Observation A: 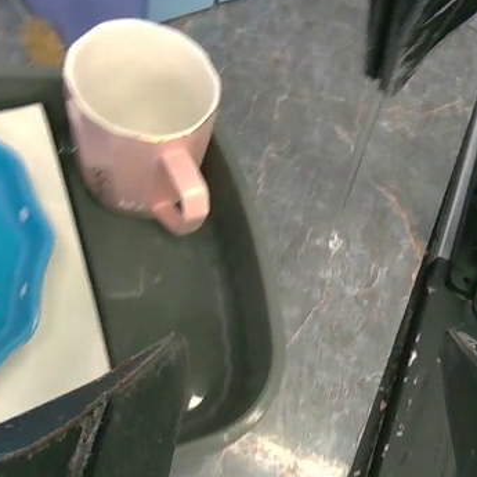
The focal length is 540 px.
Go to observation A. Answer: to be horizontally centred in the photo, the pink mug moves right.
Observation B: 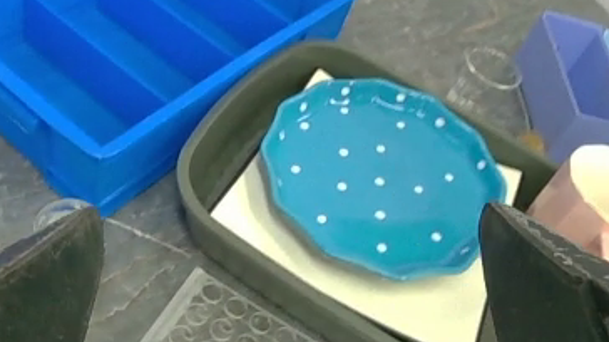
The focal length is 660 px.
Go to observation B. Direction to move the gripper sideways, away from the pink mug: left.
